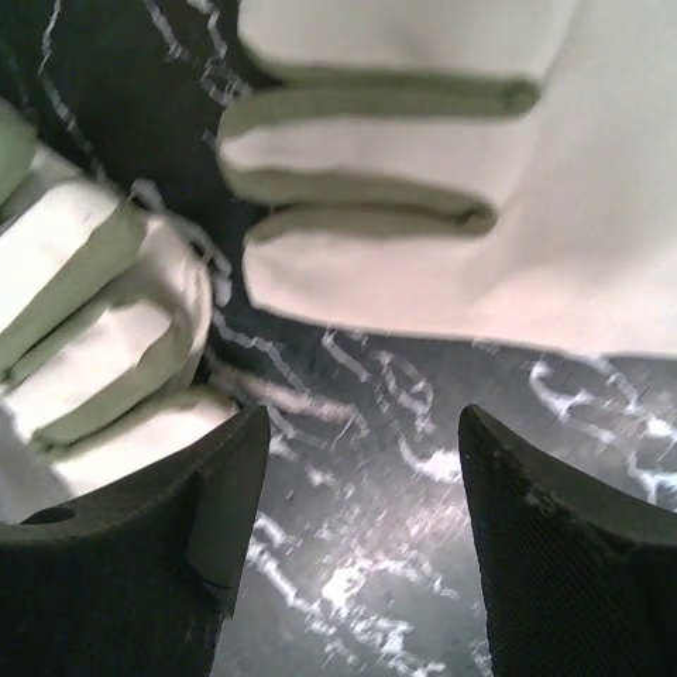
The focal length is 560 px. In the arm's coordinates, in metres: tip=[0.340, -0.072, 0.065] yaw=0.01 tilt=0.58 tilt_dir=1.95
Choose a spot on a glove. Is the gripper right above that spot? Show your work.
Glove: pixel (633, 212)
Spot straight below the gripper: (399, 355)
Error right in the image ≈ 0.069 m
Error up in the image ≈ 0.052 m
Image right, in the arm's axes = (cos(yaw), sin(yaw)) = (cos(0.01), sin(0.01)) = (1.000, 0.010)
Image up, in the arm's axes = (-sin(yaw), cos(yaw)) = (-0.010, 1.000)
Move = error right · image right + error up · image up = 0.069 · (1.000, 0.010) + 0.052 · (-0.010, 1.000) = (0.068, 0.053) m
Goal = tip + move = (0.340, -0.072) + (0.068, 0.053) = (0.408, -0.019) m
Length of the move = √(0.068² + 0.053²) = 0.086 m
Lined up (within 0.02 m)? 0.086 ≥ 0.02, so no
